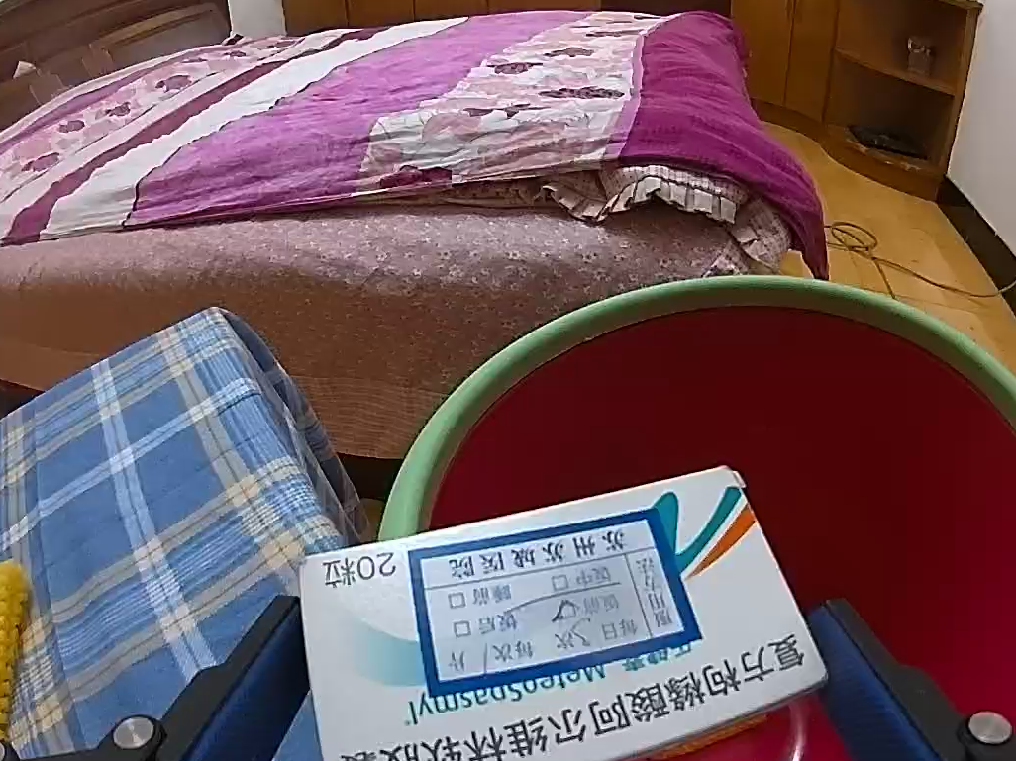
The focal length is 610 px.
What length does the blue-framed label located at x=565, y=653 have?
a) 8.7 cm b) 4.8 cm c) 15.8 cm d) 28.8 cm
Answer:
b
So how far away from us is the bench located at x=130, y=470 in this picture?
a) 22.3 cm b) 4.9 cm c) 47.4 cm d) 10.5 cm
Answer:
a
